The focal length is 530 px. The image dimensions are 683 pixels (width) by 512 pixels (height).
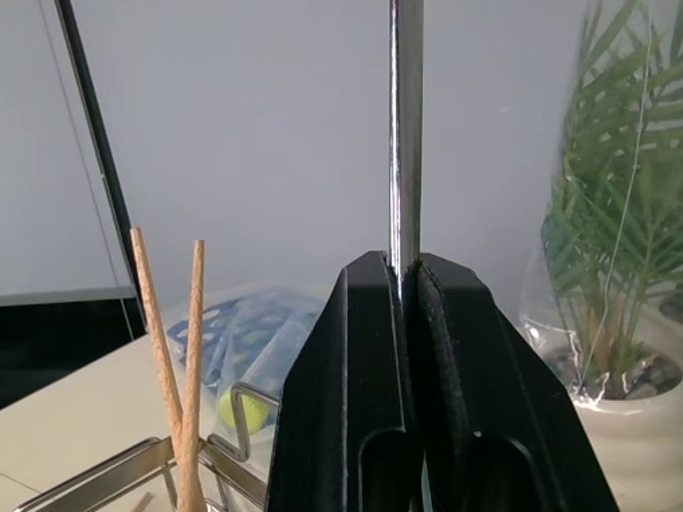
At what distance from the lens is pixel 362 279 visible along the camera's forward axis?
8.0cm

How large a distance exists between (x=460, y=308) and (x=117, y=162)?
1041 millimetres

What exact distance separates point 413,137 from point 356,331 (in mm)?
39

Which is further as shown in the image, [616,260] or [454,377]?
[616,260]

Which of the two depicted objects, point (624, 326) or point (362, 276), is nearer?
point (362, 276)

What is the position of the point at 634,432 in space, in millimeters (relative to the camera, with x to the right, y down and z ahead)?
(169, 102, 316)

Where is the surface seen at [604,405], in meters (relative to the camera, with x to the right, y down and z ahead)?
(0.154, 0.087, 0.318)

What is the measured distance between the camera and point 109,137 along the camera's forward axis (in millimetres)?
977

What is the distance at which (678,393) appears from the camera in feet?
0.999

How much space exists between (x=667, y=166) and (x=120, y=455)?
0.295 meters

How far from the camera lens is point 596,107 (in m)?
0.277

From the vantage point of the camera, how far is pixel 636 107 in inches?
10.48

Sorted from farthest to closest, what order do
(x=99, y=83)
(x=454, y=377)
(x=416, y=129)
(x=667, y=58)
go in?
(x=99, y=83)
(x=667, y=58)
(x=416, y=129)
(x=454, y=377)

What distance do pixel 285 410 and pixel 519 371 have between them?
0.028 m

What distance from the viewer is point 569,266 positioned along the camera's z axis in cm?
31.4

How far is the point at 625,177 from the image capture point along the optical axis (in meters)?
0.277

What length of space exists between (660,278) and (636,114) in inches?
3.72

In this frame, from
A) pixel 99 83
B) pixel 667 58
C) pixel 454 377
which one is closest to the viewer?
pixel 454 377

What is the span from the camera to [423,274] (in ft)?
0.274

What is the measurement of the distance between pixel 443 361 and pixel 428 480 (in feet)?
0.053

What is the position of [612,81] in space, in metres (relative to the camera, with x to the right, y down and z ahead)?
(0.137, -0.089, 0.271)

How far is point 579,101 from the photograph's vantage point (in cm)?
28.3

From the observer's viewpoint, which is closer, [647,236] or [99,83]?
[647,236]
